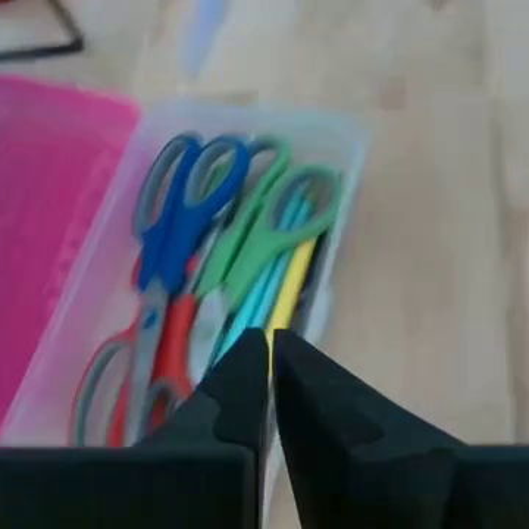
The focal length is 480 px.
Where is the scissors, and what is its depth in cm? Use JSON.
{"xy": [260, 232], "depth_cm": 24.4}
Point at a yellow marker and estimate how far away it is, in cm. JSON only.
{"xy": [279, 310], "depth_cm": 23.6}
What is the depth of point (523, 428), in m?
0.20
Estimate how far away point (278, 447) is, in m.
0.22
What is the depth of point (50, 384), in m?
0.24
